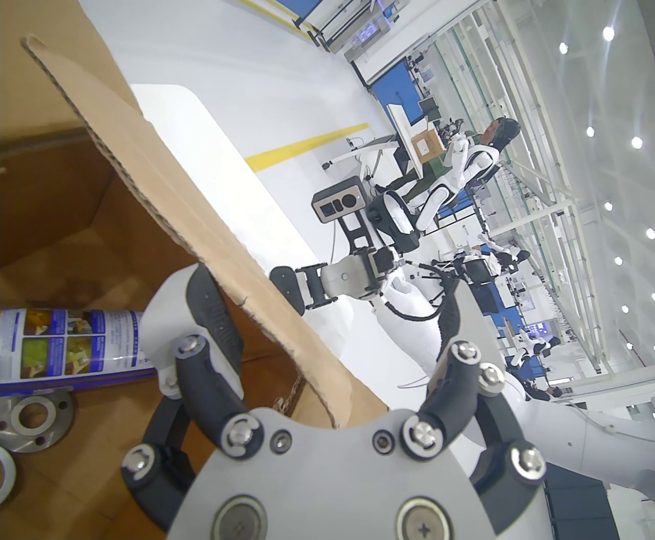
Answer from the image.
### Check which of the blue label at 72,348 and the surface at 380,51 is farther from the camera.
the surface at 380,51

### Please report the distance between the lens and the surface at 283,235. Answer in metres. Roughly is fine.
approximately 0.51 m

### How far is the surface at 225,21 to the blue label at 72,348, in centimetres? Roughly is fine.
approximately 281 cm

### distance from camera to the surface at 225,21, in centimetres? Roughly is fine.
approximately 187 cm

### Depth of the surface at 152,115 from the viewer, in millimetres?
approximately 366 mm

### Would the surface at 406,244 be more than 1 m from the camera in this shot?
yes

